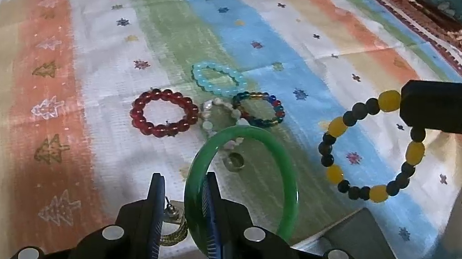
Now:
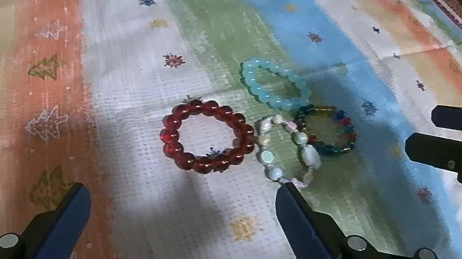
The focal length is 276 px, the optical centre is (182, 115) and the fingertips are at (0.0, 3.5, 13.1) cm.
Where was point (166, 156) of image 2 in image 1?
[134, 127]
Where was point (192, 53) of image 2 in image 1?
[155, 59]
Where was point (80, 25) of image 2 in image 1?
[71, 39]
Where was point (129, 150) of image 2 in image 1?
[108, 123]
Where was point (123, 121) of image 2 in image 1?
[103, 104]
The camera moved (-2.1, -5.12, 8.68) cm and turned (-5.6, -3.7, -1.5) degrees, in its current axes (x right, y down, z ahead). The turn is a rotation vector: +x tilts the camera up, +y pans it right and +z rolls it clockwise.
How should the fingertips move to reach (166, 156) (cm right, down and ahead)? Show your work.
Match in image 1: (134, 127)
Lens distortion: small
Without the rotation = (134, 127) rotated by (5.6, 3.7, 1.5) degrees = (152, 99)
Disparity in y = 99 − 156 = -57 px
Pixels from centre = 99 − 115 = -16 px
Depth = (focal length × move down − pixels from centre × move ahead) ÷ disparity = (276 × (-5.12) − (-16) × 8.68) ÷ (-57) = (-1413.12 − (-138.88)) ÷ (-57) = -1274.24 ÷ (-57) = 22.4 cm
Right of the camera = (x − centre x) × depth ÷ focal length = (166 − 182) × 22.4 ÷ 276 = -1.3 cm
Down from the camera = (y − centre y) × depth ÷ focal length = (156 − 115) × 22.4 ÷ 276 = 3.3 cm
From the fingertips = (right, down, depth) − fingertips = (-1.3, 3.3, 22.4) − (0.0, 3.5, 13.1) = (-1.3, -0.2, 9.3) cm
Is that point where the fingertips would close? no
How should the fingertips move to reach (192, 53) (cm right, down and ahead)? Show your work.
Match in image 1: (155, 59)
Lens distortion: small
Without the rotation = (155, 59) rotated by (5.6, 3.7, 1.5) degrees = (174, 30)
Disparity in y = 30 − 53 = -23 px
Pixels from centre = 30 − 115 = -85 px
Depth = (focal length × move down − pixels from centre × move ahead) ÷ disparity = (276 × (-5.12) − (-85) × 8.68) ÷ (-23) = (-1413.12 − (-737.8)) ÷ (-23) = -675.32 ÷ (-23) = 29.4 cm
Right of the camera ≈ 1.0 cm
Down from the camera ≈ -6.8 cm
From the fingertips = (right, down, depth) − fingertips = (1.0, -6.8, 29.4) − (0.0, 3.5, 13.1) = (1.0, -10.3, 16.3) cm
Is that point where the fingertips would close? no
